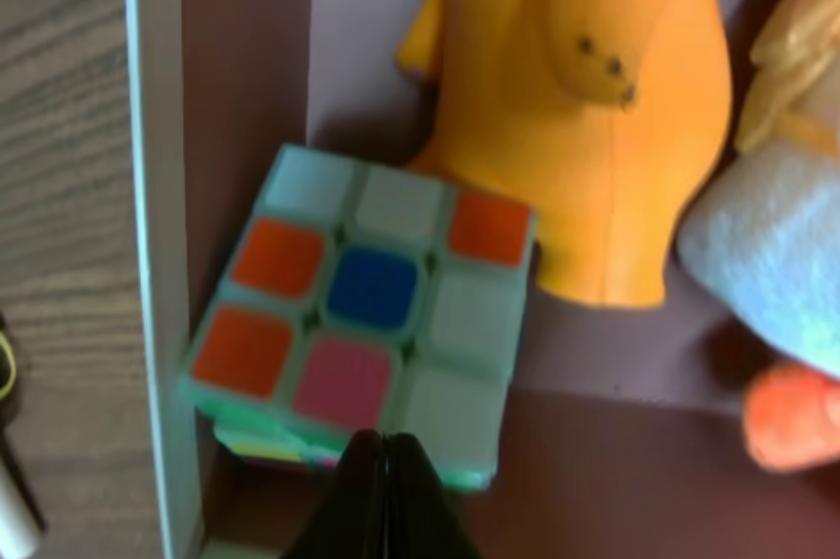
For an arm entering from the right edge of the camera's view, which of the colour puzzle cube located at (x=360, y=330) or the orange toy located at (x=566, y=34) is first in line?
A) the colour puzzle cube
B) the orange toy
B
If a vertical line is drawn on the image halfway between the orange toy and the colour puzzle cube located at (x=360, y=330), is the orange toy to its right or left?
A) left
B) right
B
